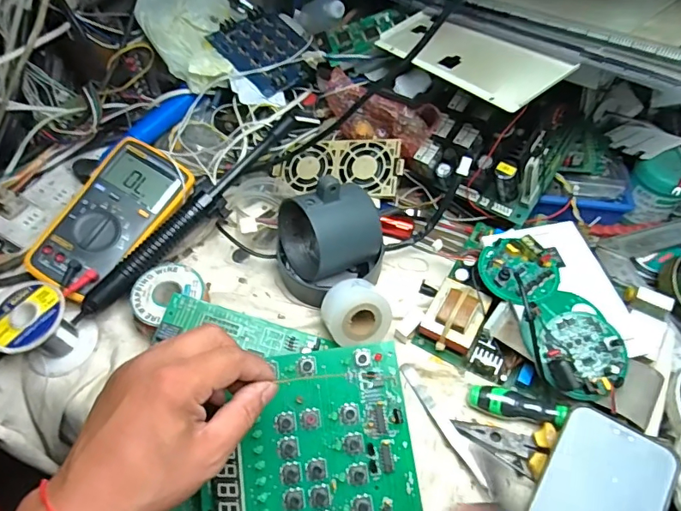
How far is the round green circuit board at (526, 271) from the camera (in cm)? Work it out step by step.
Endpoints: (476, 264), (563, 264)
Real span ≈ 8.0 cm
Span in pixels = 563 - 476 = 87 px
Focal length ≈ 480 px
Depth = focal length · real span / span in pixels = 480 · 8.0 / 87 = 44.1 cm
